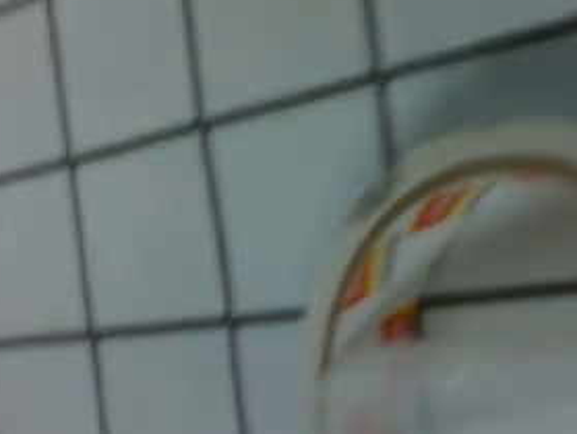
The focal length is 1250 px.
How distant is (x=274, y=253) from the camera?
0.259 meters

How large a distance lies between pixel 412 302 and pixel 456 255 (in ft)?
0.043

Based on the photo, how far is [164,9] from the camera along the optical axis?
27.6 centimetres

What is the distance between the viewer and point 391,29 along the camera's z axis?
0.234 metres

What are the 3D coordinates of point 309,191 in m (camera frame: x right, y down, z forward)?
(0.004, -0.005, 0.250)

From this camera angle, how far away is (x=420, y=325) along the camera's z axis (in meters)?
0.231

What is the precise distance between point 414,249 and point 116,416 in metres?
0.105

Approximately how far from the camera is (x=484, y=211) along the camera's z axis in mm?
220

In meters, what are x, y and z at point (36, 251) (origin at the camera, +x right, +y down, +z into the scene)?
(-0.063, 0.009, 0.315)

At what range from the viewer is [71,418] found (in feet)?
1.020

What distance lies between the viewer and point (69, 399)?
31.0 cm

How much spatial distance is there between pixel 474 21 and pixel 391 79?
0.021 m

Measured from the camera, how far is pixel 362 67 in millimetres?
239

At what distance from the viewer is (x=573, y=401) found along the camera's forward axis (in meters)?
0.190

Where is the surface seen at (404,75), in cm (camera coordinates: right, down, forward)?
(2.2, -2.7, 23.3)

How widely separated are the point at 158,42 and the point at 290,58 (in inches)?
1.60
